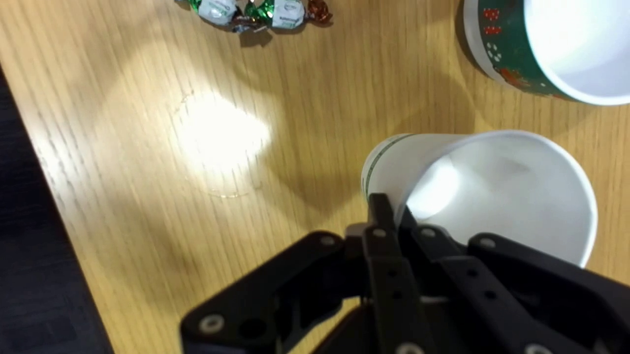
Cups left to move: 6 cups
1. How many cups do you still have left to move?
6 cups
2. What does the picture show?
It shows a black gripper at a white cup on a wooden surface, with a green-patterned cup and some shiny wrapped items nearby.
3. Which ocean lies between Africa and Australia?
The Indian Ocean lies between Africa and Australia.
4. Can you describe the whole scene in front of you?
My black gripper reaches in from the bottom edge to a white cup tilted over a light wood-grain surface. Another cup with a green patterned outside is at the upper right, and small items in shiny green and brown wrappers lie near the top. A bright patch of light reflects off the wood, and a dark area shows past its left edge.
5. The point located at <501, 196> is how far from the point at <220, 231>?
20.0 centimeters
